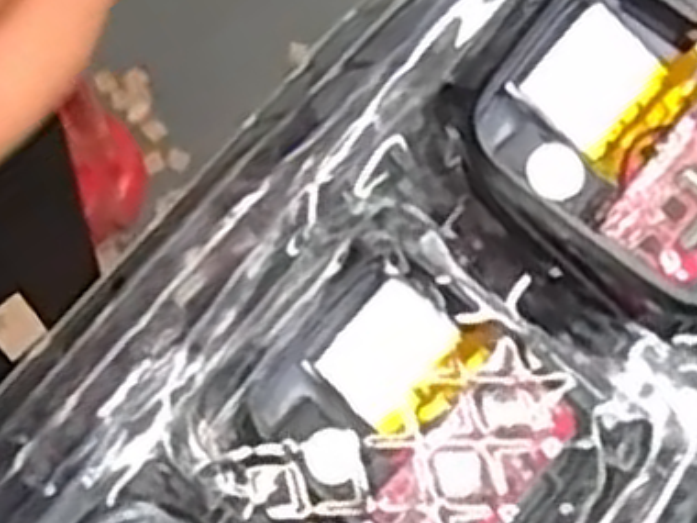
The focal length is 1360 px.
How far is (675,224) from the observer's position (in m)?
0.186

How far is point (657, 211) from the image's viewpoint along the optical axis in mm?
186

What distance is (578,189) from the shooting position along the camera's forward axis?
18.3 centimetres

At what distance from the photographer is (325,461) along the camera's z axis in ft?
0.606

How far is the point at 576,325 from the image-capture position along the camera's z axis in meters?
0.183
